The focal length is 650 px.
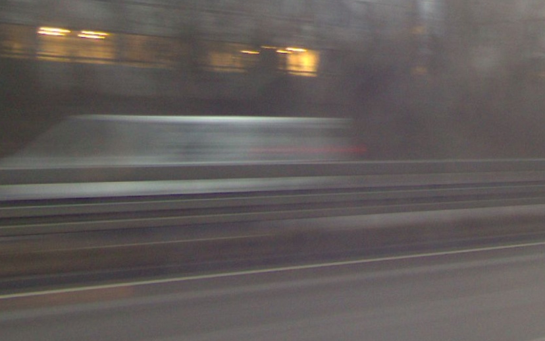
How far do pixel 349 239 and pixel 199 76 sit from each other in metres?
20.9

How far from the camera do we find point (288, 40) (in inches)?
1176

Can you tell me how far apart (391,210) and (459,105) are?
2512 centimetres

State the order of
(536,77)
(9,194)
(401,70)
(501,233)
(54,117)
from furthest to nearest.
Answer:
1. (536,77)
2. (401,70)
3. (54,117)
4. (501,233)
5. (9,194)

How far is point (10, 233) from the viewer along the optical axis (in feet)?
26.4

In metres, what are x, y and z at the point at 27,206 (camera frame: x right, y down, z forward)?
(-2.69, 0.36, 7.80)

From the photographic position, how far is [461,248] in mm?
9479

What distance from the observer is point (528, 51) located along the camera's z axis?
37042 millimetres

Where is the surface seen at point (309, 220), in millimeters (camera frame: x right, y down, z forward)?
(575, 722, 9919)

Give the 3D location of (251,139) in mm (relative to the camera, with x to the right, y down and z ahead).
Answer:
(-338, -533, 11767)

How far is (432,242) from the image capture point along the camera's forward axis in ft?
30.1

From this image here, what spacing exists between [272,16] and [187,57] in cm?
426

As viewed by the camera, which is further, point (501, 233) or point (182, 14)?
point (182, 14)

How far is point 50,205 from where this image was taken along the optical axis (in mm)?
7904

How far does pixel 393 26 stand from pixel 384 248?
22.6 metres

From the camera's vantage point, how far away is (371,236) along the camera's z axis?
360 inches

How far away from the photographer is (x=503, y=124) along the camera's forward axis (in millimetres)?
37197

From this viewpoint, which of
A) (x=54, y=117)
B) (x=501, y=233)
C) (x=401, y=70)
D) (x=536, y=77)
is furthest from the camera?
(x=536, y=77)

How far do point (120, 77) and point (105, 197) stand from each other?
2173cm

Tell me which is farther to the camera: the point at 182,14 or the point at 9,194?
the point at 182,14

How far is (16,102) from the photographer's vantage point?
1054 inches

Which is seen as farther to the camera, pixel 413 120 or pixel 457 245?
pixel 413 120

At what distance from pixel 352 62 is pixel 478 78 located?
30.6 ft
